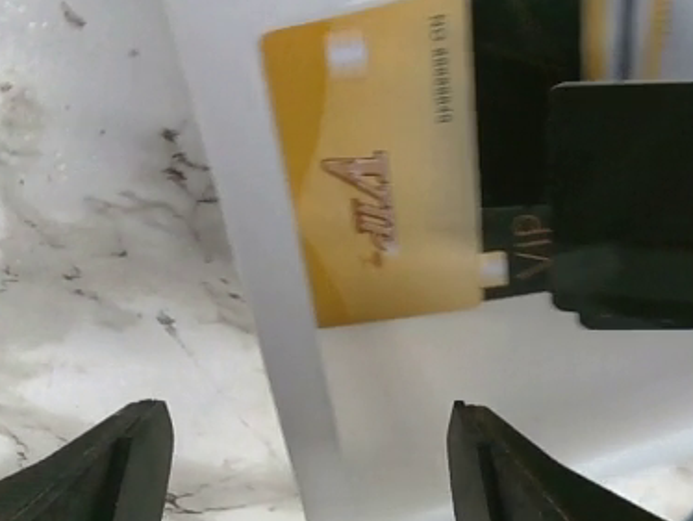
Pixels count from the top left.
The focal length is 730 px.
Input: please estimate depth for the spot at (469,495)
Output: The depth is 12.8 cm.
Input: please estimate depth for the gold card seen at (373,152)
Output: The depth is 18.2 cm.
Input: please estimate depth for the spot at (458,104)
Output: The depth is 17.7 cm.
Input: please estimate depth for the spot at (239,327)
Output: The depth is 21.3 cm.
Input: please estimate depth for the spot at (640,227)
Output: The depth is 15.0 cm.
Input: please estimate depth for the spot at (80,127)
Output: The depth is 17.6 cm.
